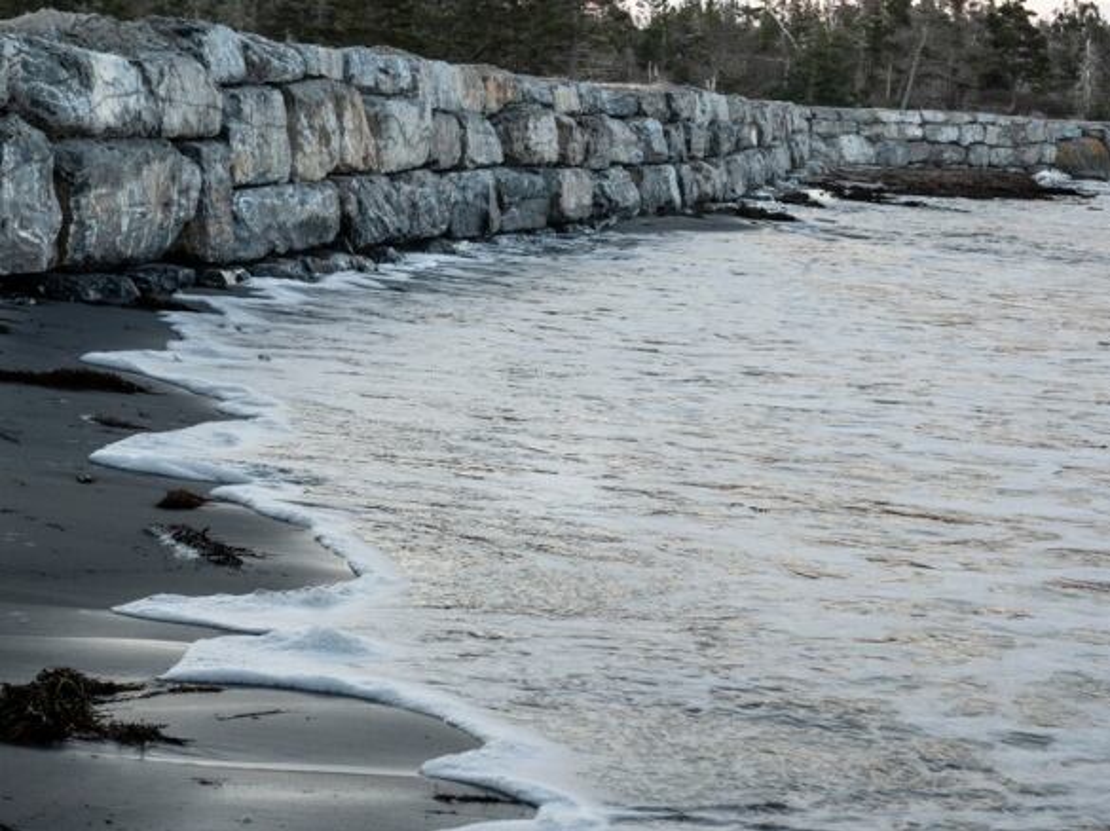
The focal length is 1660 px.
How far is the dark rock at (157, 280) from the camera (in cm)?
826.6
